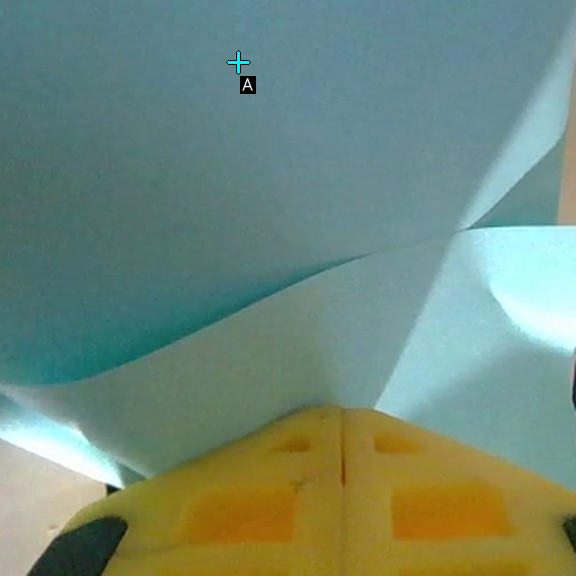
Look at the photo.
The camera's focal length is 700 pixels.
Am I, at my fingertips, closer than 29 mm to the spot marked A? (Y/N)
N
